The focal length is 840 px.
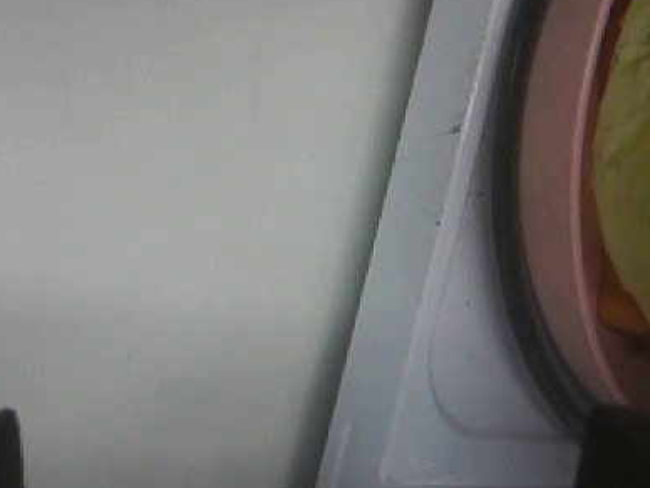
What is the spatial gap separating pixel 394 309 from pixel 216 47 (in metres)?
0.09

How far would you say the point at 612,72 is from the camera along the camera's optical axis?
26.2cm

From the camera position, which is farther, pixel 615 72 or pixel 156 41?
pixel 615 72

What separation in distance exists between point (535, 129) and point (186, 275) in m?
0.11

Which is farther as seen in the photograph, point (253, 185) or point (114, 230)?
point (253, 185)

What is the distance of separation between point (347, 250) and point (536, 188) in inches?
2.77

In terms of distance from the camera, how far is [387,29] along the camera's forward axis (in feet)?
0.92

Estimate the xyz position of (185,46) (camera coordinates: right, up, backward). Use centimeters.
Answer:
(-4.1, 5.8, -24.3)

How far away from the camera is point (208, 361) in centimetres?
26.2

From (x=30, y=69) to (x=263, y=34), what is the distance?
0.233ft

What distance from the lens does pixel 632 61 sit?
0.862 ft

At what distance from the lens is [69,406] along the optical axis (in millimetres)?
240

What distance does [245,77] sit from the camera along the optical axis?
0.26 m

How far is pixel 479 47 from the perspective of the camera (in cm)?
24.3

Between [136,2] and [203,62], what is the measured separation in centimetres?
2.5

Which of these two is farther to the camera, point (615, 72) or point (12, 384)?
point (615, 72)

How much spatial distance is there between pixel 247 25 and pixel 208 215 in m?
0.06

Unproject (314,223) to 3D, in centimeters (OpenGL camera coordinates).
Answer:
(-0.4, 0.7, -27.6)

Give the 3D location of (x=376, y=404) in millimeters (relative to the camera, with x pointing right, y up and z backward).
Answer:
(15, -46, -239)

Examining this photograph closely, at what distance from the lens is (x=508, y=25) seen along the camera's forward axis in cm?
24.9

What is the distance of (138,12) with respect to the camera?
0.771 ft
